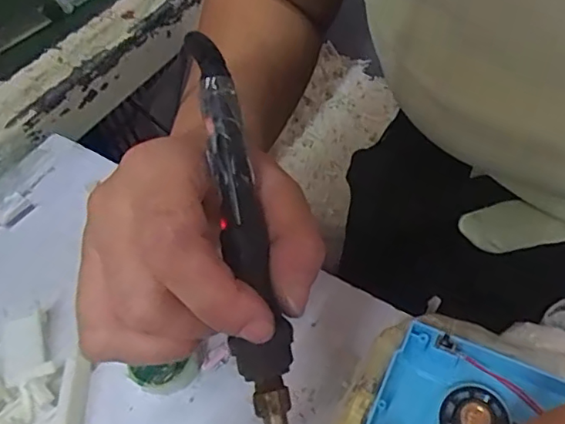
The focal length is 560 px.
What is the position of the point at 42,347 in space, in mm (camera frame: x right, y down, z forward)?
(-123, 69, 311)

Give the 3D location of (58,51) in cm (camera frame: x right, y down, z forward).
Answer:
(-17.0, -12.4, 44.6)

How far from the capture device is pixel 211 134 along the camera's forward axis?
0.716ft

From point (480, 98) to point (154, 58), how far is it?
30.9 centimetres

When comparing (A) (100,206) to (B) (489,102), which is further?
(B) (489,102)

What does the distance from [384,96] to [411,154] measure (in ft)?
2.335

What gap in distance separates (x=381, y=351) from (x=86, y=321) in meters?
0.124

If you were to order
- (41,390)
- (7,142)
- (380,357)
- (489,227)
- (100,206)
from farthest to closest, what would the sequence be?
(7,142) → (489,227) → (41,390) → (380,357) → (100,206)

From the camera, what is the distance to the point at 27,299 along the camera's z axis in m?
0.331

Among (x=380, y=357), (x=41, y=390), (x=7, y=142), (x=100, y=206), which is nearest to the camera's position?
(x=100, y=206)

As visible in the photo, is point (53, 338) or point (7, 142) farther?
point (7, 142)

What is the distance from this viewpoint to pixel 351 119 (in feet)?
3.568

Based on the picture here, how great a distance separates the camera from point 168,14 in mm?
471

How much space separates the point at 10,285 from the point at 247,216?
0.632 feet

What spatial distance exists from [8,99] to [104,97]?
2.57 inches

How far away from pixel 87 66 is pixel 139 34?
0.171 ft

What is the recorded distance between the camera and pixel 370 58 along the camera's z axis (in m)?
1.112

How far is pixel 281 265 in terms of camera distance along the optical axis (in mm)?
204

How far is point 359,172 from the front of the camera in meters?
0.506

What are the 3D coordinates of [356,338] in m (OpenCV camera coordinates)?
(0.040, 0.067, 0.299)

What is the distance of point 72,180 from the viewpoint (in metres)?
0.388

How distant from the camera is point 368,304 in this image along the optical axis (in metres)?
0.308

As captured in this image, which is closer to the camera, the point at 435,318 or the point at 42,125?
the point at 435,318
